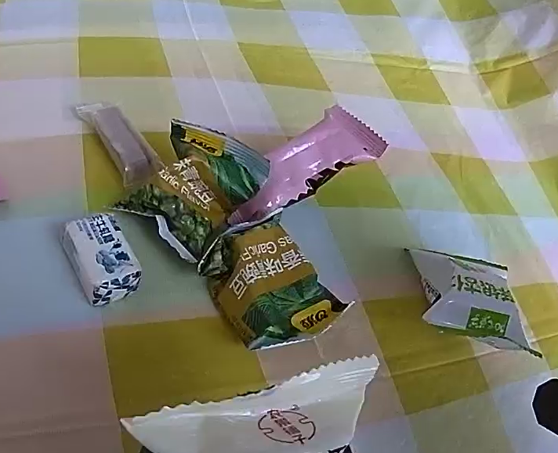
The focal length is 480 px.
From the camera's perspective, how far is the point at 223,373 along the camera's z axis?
171mm

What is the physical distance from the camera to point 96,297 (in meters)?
0.165

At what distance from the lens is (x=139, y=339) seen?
169 mm

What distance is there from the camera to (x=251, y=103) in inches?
11.56

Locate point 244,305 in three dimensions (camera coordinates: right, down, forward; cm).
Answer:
(-1.3, 2.9, 17.6)

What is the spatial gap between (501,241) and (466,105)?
0.487 feet

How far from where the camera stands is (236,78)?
0.309 meters

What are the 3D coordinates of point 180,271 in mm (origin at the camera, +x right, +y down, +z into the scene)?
(-40, 18, 194)

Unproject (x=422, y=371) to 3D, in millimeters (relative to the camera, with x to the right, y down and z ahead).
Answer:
(66, 63, 203)

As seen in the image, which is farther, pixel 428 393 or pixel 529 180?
pixel 529 180

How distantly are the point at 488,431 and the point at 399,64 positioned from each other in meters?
0.302

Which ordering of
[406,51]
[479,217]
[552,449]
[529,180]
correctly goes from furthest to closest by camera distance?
[406,51] > [529,180] > [479,217] > [552,449]

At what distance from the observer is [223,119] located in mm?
273

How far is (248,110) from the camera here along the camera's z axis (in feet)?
0.939

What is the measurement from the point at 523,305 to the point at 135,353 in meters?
0.222

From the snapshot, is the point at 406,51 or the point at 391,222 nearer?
the point at 391,222

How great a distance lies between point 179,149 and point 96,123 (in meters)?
0.052

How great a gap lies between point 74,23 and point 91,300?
232mm

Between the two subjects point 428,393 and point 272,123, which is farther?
point 272,123

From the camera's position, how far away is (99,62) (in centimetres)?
27.8

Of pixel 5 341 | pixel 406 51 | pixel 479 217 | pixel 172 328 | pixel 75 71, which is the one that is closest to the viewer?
pixel 5 341

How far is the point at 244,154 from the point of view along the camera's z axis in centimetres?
20.5

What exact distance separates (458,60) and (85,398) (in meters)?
0.417
